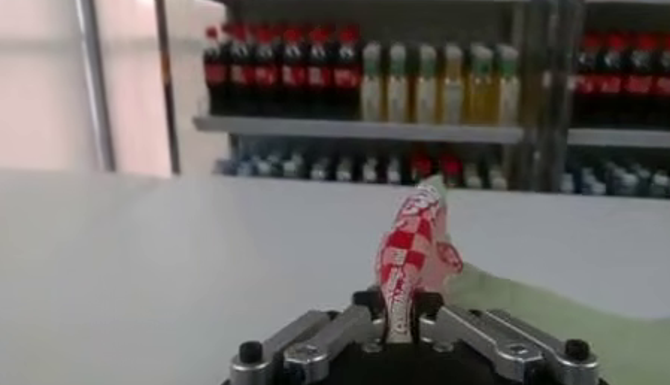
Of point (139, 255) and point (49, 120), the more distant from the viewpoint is point (49, 120).
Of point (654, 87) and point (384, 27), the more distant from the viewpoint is point (384, 27).
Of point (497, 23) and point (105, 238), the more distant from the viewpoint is point (497, 23).
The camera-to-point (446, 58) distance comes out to 1.2m.
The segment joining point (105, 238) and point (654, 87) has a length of 1.3m.
